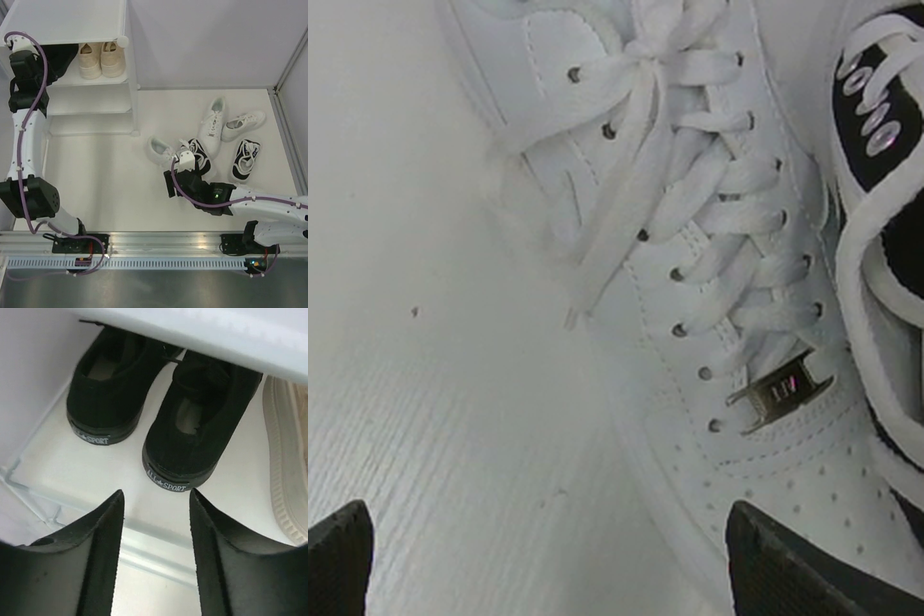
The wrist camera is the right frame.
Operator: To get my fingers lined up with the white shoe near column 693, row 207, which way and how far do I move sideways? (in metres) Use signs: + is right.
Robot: 0.035
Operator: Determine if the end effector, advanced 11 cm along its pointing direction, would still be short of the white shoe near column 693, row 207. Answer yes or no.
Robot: no
